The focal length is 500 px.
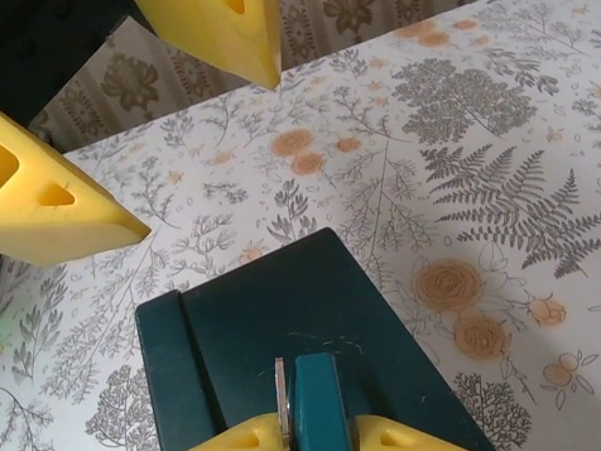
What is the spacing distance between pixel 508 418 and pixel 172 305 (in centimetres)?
17.3

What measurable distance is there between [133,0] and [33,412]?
0.909ft

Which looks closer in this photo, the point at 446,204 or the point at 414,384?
the point at 414,384

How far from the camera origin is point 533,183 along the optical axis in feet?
1.114

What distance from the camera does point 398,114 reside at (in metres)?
0.444

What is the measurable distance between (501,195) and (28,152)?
30.9cm

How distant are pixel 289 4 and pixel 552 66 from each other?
0.311 meters

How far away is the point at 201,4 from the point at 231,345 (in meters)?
0.091

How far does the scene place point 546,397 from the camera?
233 millimetres

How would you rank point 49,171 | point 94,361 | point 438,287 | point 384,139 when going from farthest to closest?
point 384,139
point 94,361
point 438,287
point 49,171

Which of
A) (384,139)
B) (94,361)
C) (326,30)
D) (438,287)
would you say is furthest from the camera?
(326,30)

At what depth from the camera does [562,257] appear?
290 mm

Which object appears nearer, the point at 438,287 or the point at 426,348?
the point at 426,348

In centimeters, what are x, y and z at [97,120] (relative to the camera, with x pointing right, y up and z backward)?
(-25.3, 13.0, -62.9)

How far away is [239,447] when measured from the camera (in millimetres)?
77

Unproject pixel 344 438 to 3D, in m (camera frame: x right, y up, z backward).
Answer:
(0.007, -0.034, -0.077)

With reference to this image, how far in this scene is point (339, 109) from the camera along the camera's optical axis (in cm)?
47.6

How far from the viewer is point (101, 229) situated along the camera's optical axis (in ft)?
0.339

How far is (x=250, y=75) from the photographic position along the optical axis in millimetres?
127

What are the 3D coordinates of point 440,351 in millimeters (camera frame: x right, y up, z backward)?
(77, -70, -267)

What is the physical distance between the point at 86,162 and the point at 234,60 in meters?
0.461

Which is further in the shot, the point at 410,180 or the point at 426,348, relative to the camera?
the point at 410,180

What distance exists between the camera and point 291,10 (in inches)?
23.80
